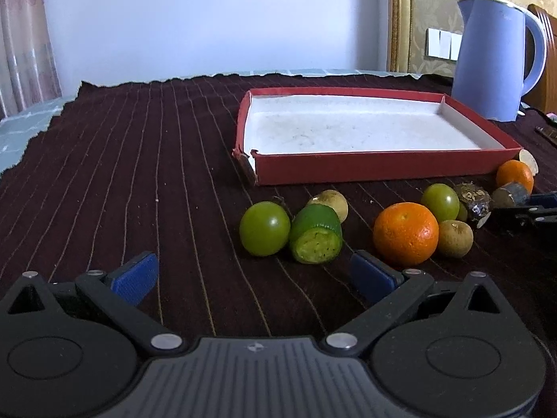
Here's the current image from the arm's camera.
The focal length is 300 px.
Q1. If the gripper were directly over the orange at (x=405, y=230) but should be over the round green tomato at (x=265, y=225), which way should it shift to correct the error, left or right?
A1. left

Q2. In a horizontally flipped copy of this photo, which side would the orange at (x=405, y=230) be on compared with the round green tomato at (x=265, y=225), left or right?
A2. left

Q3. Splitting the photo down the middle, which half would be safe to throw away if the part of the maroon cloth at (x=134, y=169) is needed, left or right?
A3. right

